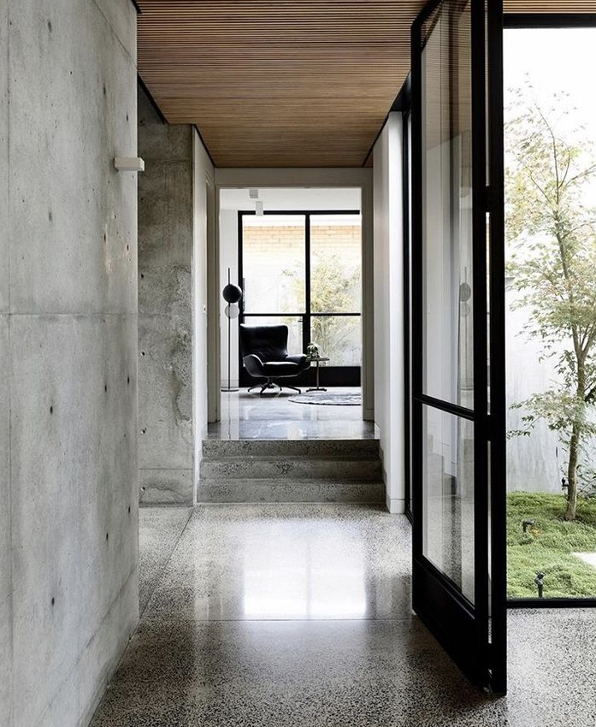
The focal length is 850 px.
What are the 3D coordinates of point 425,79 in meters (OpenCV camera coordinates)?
(0.57, -1.28, 3.85)

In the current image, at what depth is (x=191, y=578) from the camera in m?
4.56

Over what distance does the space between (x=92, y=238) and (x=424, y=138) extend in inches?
66.0

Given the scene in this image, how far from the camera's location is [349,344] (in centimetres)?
1341

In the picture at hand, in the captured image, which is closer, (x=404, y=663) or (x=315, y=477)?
(x=404, y=663)

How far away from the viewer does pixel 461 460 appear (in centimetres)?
344

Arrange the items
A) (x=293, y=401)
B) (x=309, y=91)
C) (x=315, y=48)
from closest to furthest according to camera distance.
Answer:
1. (x=315, y=48)
2. (x=309, y=91)
3. (x=293, y=401)

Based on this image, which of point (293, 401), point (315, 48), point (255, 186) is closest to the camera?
point (315, 48)

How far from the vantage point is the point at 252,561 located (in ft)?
16.0

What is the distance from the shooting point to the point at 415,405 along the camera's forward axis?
3959 millimetres

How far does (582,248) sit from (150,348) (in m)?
3.52

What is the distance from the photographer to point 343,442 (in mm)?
7005

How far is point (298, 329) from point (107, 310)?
1018 cm

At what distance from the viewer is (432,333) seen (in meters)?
3.75

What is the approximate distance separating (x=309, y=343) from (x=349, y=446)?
6418 mm

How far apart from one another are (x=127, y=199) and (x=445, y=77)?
4.70 ft

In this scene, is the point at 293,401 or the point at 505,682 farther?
the point at 293,401

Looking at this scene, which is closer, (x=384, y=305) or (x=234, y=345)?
(x=384, y=305)

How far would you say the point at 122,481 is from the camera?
352cm

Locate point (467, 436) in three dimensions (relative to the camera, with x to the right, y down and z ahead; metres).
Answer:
(0.67, 0.29, 3.36)

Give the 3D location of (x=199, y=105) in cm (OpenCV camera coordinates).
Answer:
(-66, -174, 576)

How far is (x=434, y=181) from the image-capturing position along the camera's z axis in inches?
148

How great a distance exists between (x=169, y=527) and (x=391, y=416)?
1731 mm
